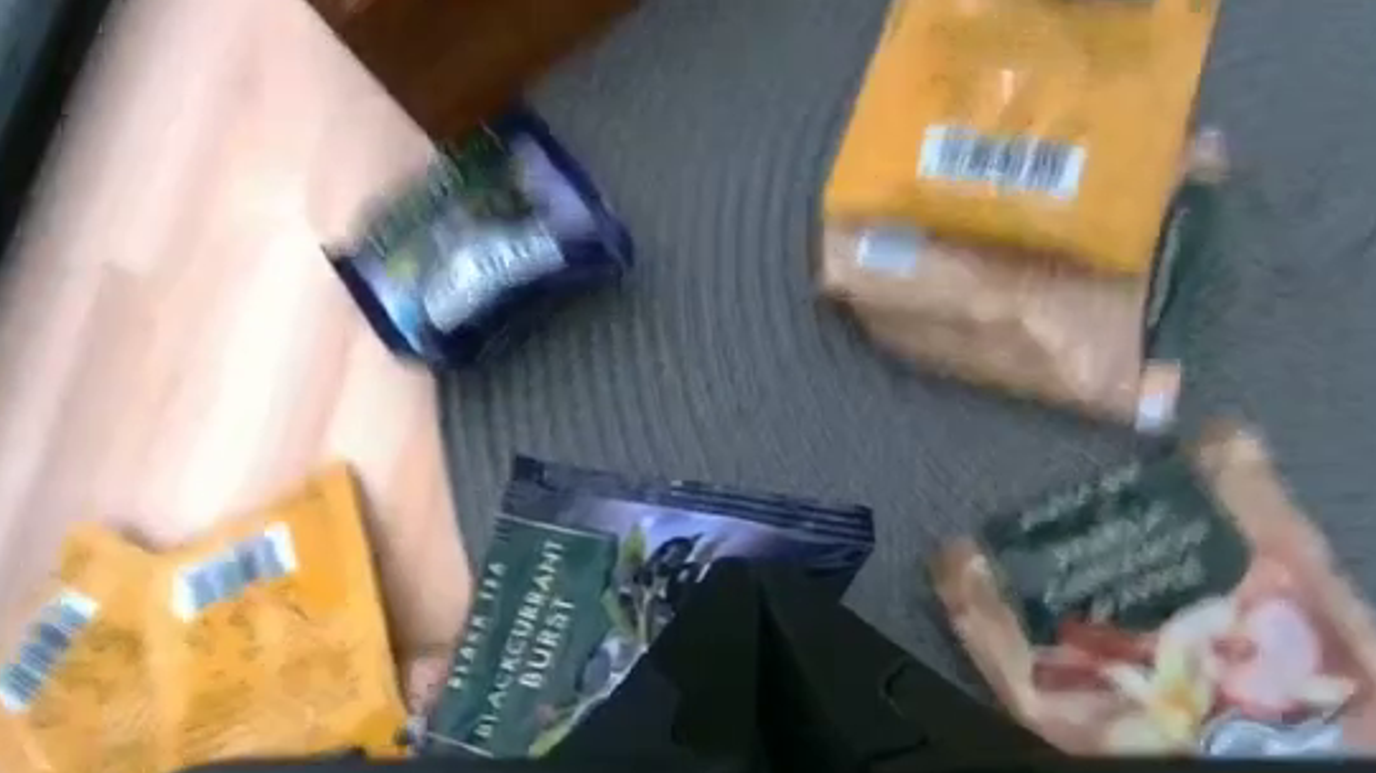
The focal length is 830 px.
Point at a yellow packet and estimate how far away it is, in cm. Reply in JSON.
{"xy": [1013, 143], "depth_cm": 16.6}
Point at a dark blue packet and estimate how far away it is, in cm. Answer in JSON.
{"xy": [499, 237], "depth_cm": 18.4}
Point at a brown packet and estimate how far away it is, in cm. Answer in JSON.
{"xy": [1171, 631], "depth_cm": 14.3}
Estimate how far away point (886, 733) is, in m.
0.062
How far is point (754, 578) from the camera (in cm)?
9.9
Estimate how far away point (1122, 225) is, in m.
0.158
